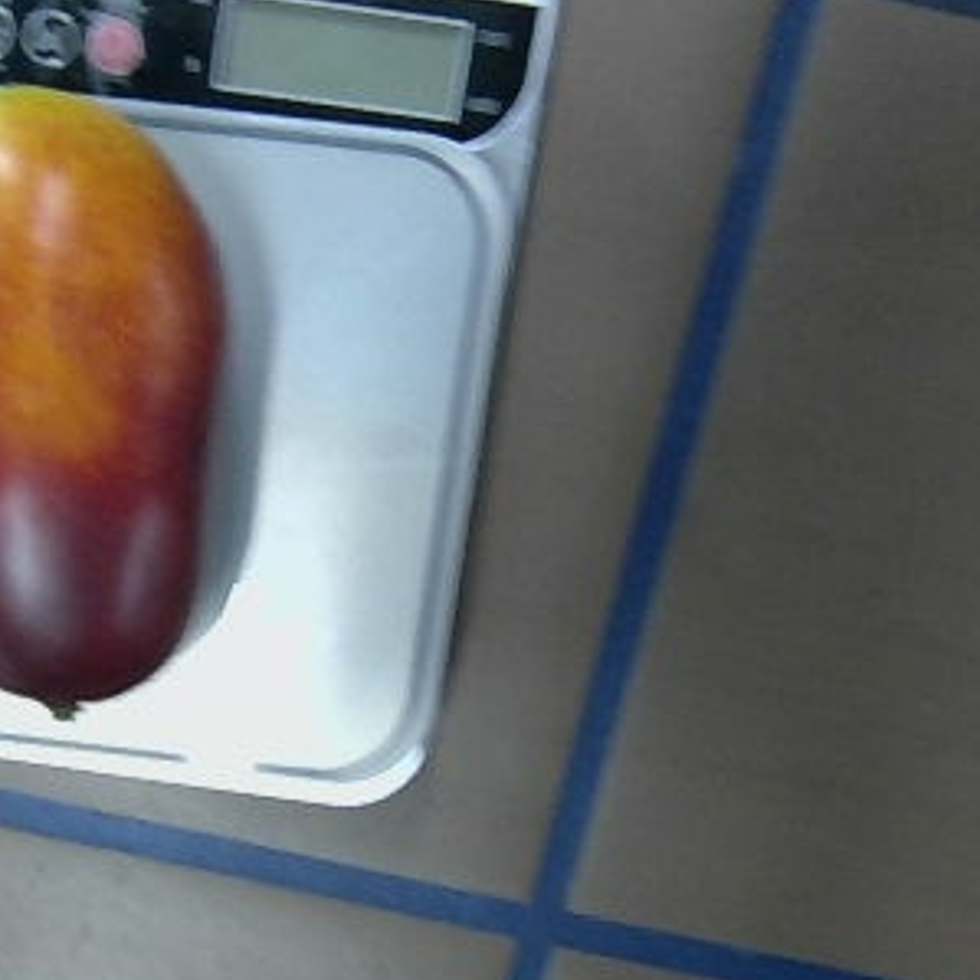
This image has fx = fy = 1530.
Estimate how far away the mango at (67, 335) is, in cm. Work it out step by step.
Physical span ≈ 12.2 cm
Opposite edges: (31, 696), (92, 100)
Span in the image = √((92 − 31)² + (696 − 100)²) = 599 px
Depth = focal length × physical span / span in the image = 1530 × 12.2 / 599 = 31.2 cm
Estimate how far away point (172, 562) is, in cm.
31.9
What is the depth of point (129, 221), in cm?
30.3
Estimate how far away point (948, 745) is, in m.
0.38
